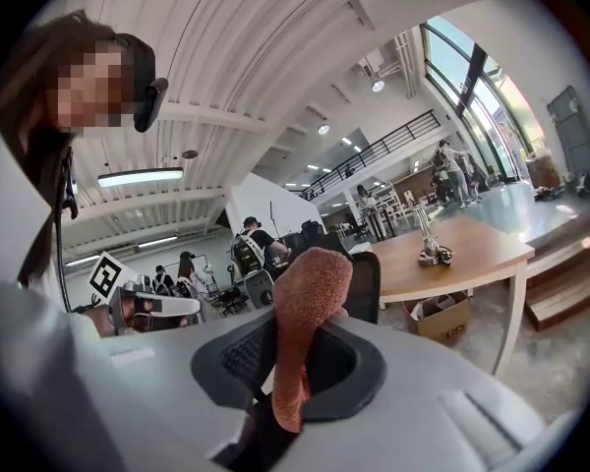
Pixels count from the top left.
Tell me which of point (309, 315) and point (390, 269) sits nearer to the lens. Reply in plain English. Comparing how far point (309, 315) and point (390, 269) are from the camera, the nearer is point (309, 315).
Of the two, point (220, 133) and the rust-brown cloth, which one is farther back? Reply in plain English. Of point (220, 133) and the rust-brown cloth, the camera is farther from point (220, 133).
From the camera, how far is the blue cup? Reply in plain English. I can't find the blue cup in this picture.
